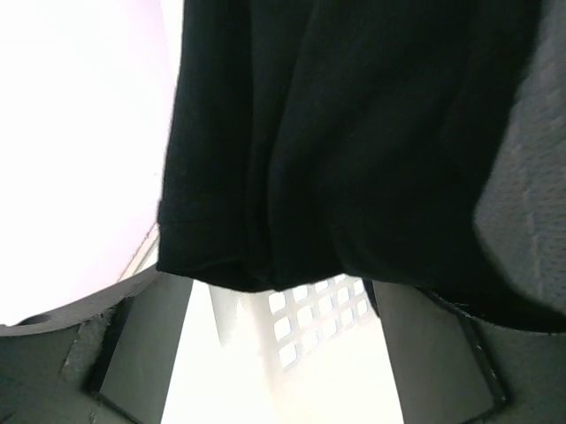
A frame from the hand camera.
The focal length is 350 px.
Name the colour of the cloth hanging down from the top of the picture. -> The cloth is black.
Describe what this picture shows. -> A dark piece of fabric hangs between two gripper fingers, with a pale surface and a white lattice with square holes behind it.
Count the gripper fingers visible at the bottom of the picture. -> There are two gripper fingers.
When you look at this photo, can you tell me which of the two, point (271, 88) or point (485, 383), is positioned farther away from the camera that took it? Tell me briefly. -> It would be point (271, 88).
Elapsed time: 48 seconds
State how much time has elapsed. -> 48 seconds have elapsed.
